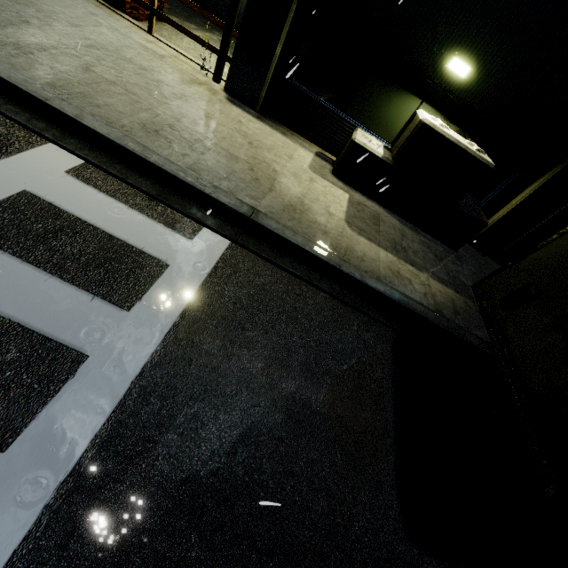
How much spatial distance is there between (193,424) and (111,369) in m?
0.92

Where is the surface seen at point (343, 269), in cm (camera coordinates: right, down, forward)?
(99, -24, 474)

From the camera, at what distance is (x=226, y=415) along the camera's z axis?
283 centimetres

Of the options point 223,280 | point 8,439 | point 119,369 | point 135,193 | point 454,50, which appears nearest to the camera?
point 8,439

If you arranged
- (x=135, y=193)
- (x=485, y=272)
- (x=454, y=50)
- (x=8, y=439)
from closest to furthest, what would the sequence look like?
(x=8, y=439), (x=135, y=193), (x=454, y=50), (x=485, y=272)

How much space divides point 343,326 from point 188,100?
5747mm

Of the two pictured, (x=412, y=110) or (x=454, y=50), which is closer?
(x=454, y=50)

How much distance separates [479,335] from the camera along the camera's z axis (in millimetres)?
5434

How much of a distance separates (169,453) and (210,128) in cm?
574

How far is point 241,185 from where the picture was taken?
5.00 m

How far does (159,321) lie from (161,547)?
190cm

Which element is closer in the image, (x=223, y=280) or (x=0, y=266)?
(x=0, y=266)

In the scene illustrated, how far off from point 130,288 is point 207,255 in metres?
1.14

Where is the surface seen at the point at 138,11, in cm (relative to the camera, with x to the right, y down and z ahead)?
(-410, -766, 797)

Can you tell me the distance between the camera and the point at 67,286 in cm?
293

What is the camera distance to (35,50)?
4777mm

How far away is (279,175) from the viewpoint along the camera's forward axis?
19.2 ft

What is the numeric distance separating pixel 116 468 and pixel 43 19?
8126 millimetres

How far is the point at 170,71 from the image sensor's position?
6.65 m

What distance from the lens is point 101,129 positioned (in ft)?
13.9

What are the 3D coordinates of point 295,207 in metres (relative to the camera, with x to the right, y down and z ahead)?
(0.23, -1.45, 5.36)

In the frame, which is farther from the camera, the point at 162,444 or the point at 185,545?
the point at 162,444

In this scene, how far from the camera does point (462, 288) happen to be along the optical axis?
20.8 feet
